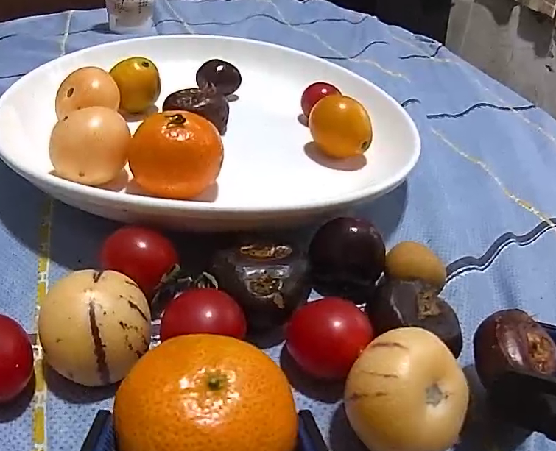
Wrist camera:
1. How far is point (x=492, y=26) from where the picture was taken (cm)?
152.7 centimetres
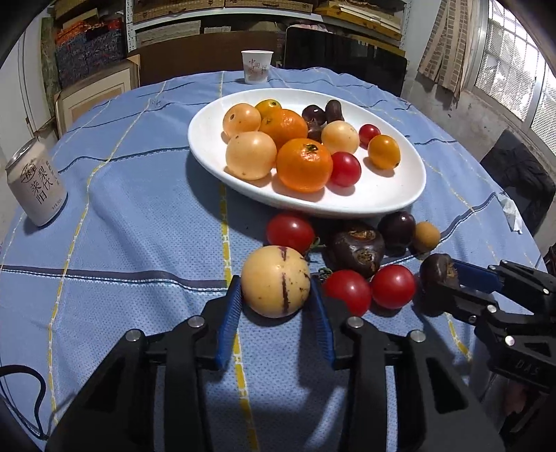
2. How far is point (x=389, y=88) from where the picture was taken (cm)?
122.2 centimetres
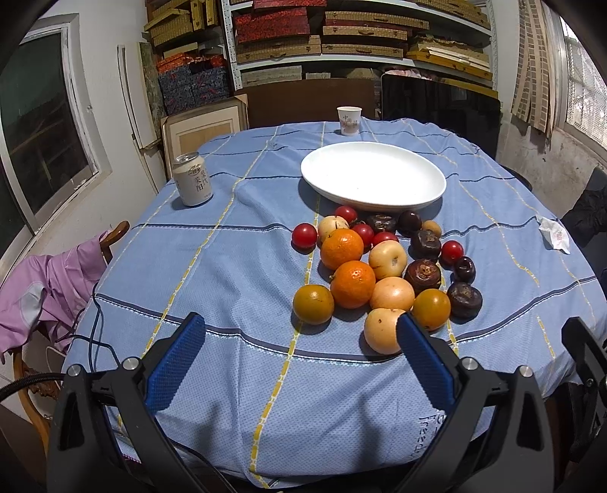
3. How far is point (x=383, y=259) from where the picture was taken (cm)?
22.4 centimetres
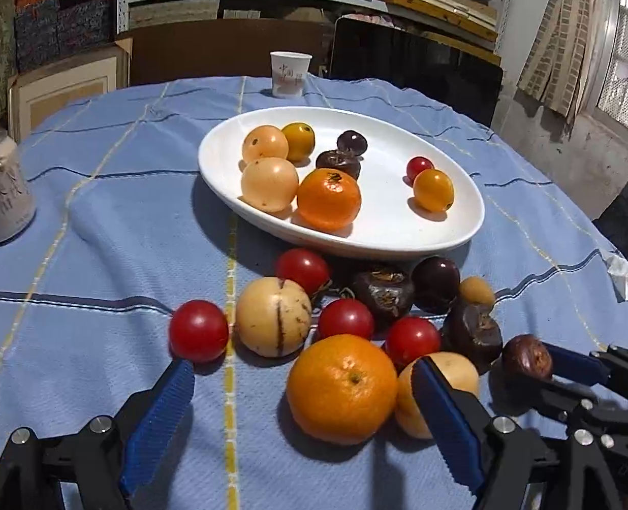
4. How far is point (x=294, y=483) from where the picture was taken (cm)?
10.7 centimetres
